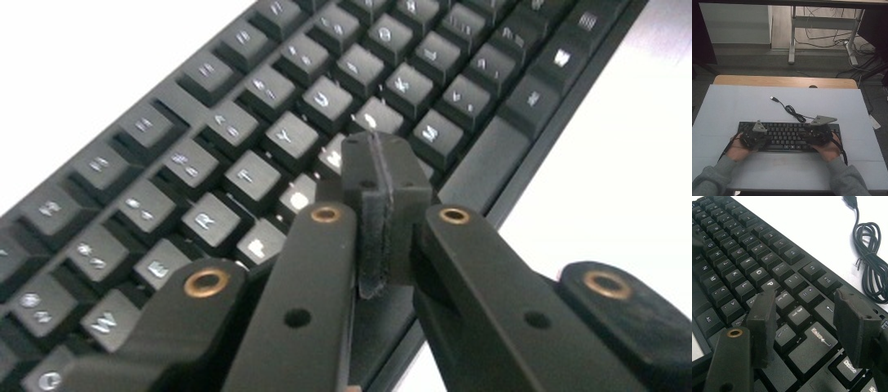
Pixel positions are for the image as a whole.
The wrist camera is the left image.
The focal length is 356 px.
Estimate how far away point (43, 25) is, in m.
0.160
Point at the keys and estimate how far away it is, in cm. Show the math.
Position in the image: (270, 138)
Edges: (276, 124), (311, 159)
Size in pixels = √((311 - 276)² + (159 - 124)²) = 49 px
True size ≈ 1.7 cm
Distance from the camera = focal length × true size / size in pixels = 356 × 1.7 / 49 = 12.4 cm
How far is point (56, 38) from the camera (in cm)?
15.8
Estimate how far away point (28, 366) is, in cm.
9.7
